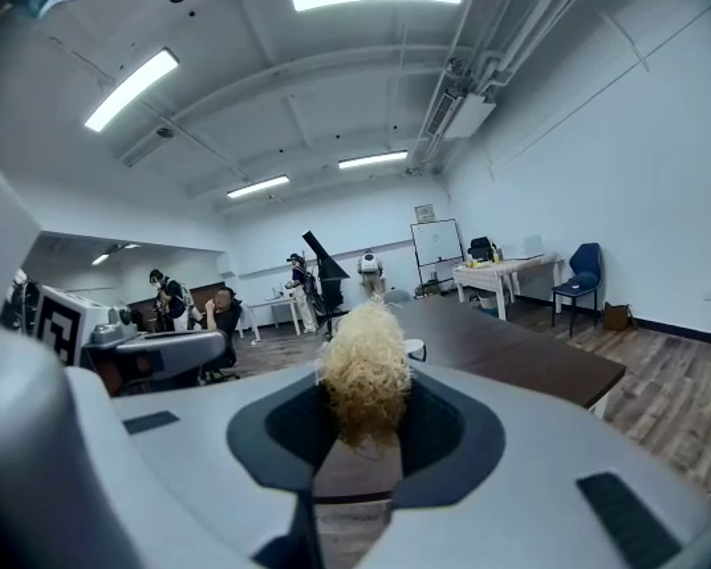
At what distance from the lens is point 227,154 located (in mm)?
2799

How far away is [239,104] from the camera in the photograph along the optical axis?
1.702m

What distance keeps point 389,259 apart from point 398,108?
305.5 cm

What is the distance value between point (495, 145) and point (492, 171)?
42.8 centimetres

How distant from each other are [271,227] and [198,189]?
6.023ft

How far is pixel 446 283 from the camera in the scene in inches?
171.48

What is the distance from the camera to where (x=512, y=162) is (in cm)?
198.6

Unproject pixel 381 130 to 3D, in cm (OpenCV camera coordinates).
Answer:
(43.0, -278.2, 299.3)

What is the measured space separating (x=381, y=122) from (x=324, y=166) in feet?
4.851

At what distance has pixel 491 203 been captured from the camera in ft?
9.025

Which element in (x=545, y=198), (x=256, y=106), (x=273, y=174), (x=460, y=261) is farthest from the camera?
(x=460, y=261)

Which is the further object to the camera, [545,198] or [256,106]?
[256,106]

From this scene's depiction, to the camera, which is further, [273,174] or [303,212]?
[303,212]

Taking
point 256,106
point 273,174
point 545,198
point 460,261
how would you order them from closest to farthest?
point 545,198, point 256,106, point 273,174, point 460,261

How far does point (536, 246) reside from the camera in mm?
1754

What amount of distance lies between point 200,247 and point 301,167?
2.753 meters

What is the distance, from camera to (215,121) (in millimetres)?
2006

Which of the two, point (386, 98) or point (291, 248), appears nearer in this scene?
point (386, 98)

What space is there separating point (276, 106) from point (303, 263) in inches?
104.80

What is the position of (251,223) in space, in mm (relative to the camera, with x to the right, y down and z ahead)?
(-2600, -1457, 4559)

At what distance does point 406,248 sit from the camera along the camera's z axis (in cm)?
448.6

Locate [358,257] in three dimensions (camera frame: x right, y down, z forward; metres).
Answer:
(0.071, -0.601, 4.504)

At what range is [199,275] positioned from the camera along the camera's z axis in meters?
4.392
